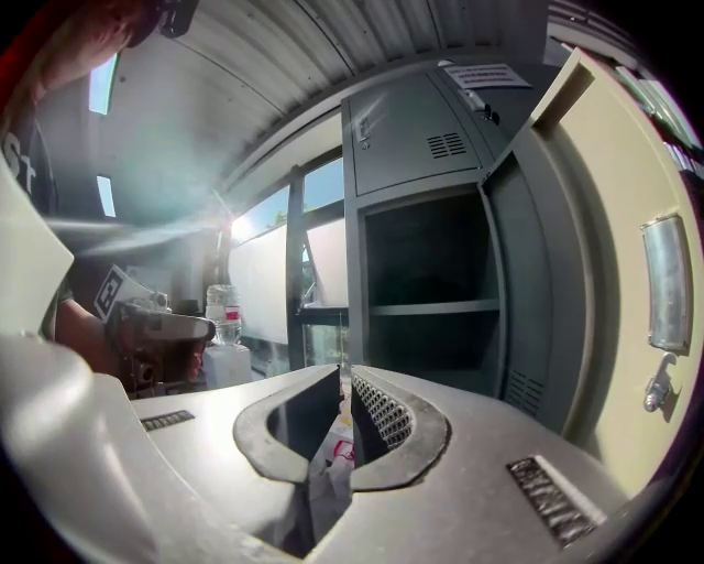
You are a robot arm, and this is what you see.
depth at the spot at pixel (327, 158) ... 1.4 m
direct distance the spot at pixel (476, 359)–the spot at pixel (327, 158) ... 1.8 m
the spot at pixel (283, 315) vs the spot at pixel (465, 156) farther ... The spot at pixel (283, 315)
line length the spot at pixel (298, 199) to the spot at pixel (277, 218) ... 0.3 m
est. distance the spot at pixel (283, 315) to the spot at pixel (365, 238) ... 1.4 m
